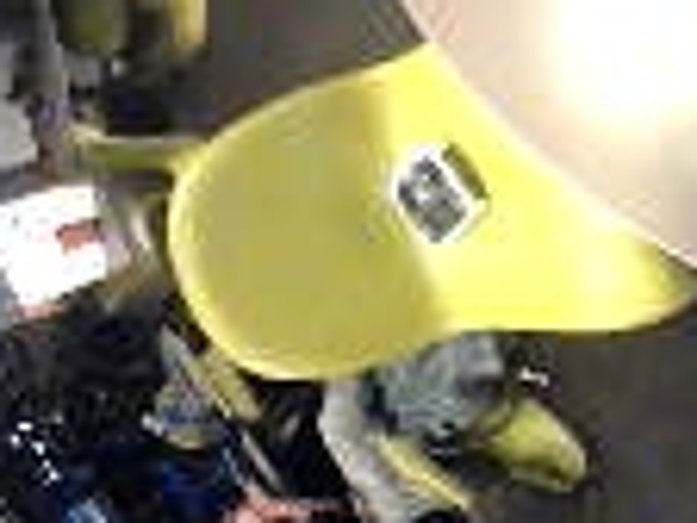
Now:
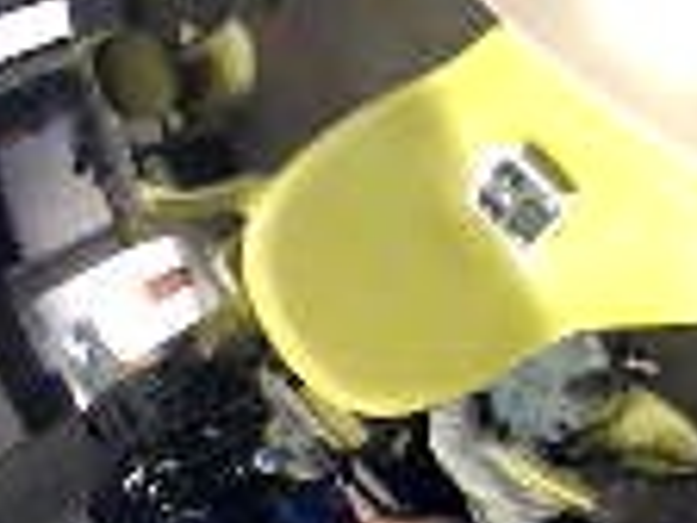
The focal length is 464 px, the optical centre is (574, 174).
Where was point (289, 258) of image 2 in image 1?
[212, 221]
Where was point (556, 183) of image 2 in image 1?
[470, 187]
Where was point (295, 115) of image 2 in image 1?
[235, 83]
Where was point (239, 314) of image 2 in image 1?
[147, 273]
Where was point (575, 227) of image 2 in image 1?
[482, 230]
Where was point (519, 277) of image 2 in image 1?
[424, 271]
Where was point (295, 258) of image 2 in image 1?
[218, 222]
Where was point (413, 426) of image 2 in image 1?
[305, 411]
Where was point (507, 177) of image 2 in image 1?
[426, 174]
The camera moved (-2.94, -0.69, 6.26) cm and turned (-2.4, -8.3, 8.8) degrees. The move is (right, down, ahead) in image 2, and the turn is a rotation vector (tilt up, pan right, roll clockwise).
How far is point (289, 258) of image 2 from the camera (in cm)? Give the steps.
Same point in image 1: (212, 221)
Lens distortion: too large to triangulate
Depth by eye: about 57.5 cm
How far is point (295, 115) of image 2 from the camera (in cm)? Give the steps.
Same point in image 1: (235, 83)
Lens distortion: too large to triangulate
Depth by eye: about 206.6 cm
